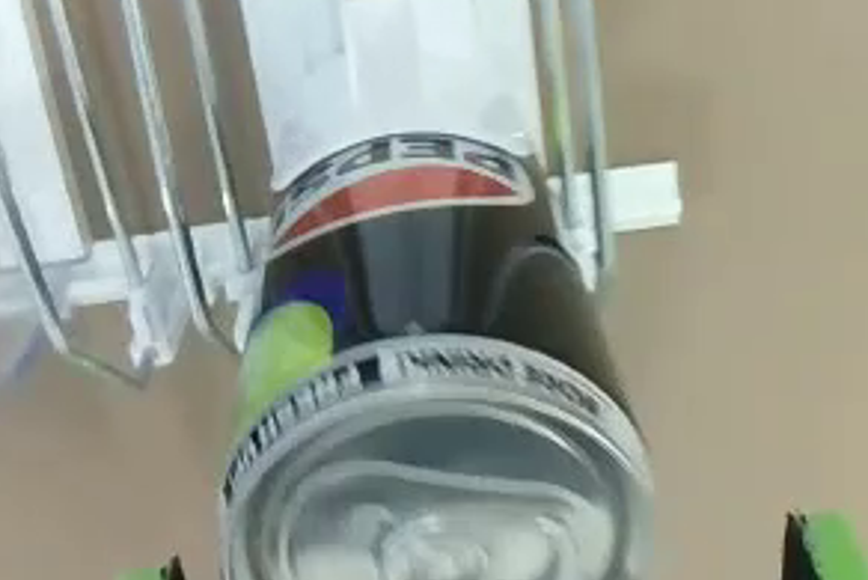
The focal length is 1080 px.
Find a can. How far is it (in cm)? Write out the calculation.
Pixel: (435, 486)
Endpoints: (239, 419), (631, 419)
Span in pixels = 631 - 239 = 392 px
Real span ≈ 4.7 cm
Depth = focal length * real span / span in pixels = 1080 * 4.7 / 392 = 12.9 cm
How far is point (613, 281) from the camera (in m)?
0.280
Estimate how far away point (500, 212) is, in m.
0.160
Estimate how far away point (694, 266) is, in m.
0.280
